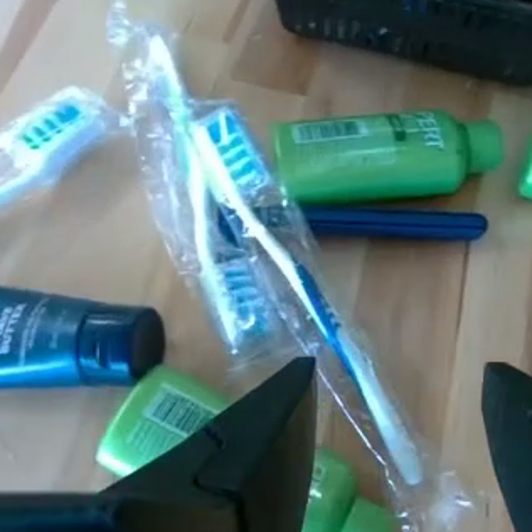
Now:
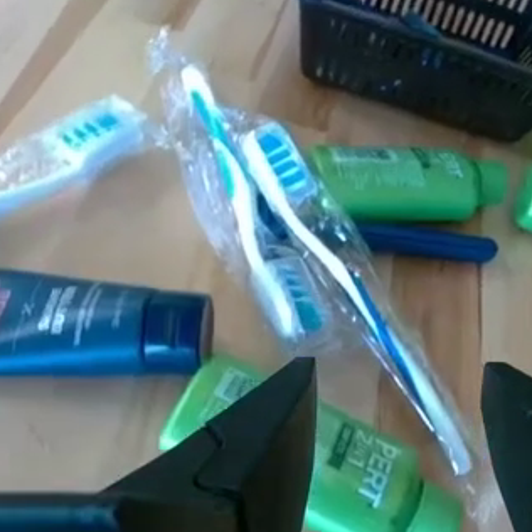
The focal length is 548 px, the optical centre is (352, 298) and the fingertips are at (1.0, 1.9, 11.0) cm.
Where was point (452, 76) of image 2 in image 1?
[442, 21]
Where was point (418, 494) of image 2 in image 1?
[345, 512]
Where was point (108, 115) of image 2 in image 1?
[68, 108]
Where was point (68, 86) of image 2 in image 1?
[39, 72]
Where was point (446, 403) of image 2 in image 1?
[398, 409]
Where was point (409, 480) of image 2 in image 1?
[336, 499]
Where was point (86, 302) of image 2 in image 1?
[31, 321]
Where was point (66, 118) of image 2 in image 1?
[26, 117]
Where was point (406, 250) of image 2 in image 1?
[379, 234]
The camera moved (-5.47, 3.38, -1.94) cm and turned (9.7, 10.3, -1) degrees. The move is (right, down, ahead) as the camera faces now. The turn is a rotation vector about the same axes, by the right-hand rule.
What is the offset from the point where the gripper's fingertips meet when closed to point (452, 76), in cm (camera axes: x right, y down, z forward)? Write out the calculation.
In image 1: (442, 21)
Lens distortion: small
Without the rotation = (442, 21) rotated by (-9.7, -10.3, 1) degrees = (344, 133)
Disparity in x = 344 - 452 = -108 px
Pixels from centre = 344 - 352 = -8 px
Depth = (focal length × move right - pixels from centre × move ahead) / disparity = (548 × (-5.47) - (-8) × (-1.94)) / (-108) = (-2997.56 - 15.52) / (-108) = -3013.08 / (-108) = 27.9 cm
Right of the camera = (x - centre x) × depth / focal length = (452 - 352) × 27.9 / 548 = 5.1 cm
Down from the camera = (y - centre y) × depth / focal length = (76 - 298) × 27.9 / 548 = -11.3 cm
Offset = (right, down, depth) - fingertips = (5.1, -11.3, 27.9) - (1.0, 1.9, 11.0) = (4.1, -13.2, 16.9) cm
Between the fingers? no
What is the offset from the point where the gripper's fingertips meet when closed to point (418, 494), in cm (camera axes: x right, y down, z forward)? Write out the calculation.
In image 1: (345, 512)
Lens distortion: small
Without the rotation = (345, 512) rotated by (-9.7, -10.3, 1) degrees = (235, 633)
Disparity in x = 235 - 418 = -183 px
Pixels from centre = 235 - 352 = -117 px
Depth = (focal length × move right - pixels from centre × move ahead) / disparity = (548 × (-5.47) - (-117) × (-1.94)) / (-183) = (-2997.56 - 226.98) / (-183) = -3224.54 / (-183) = 17.6 cm
Right of the camera = (x - centre x) × depth / focal length = (418 - 352) × 17.6 / 548 = 2.1 cm
Down from the camera = (y - centre y) × depth / focal length = (494 - 298) × 17.6 / 548 = 6.3 cm
Offset = (right, down, depth) - fingertips = (2.1, 6.3, 17.6) - (1.0, 1.9, 11.0) = (1.1, 4.4, 6.6) cm
Between the fingers? no
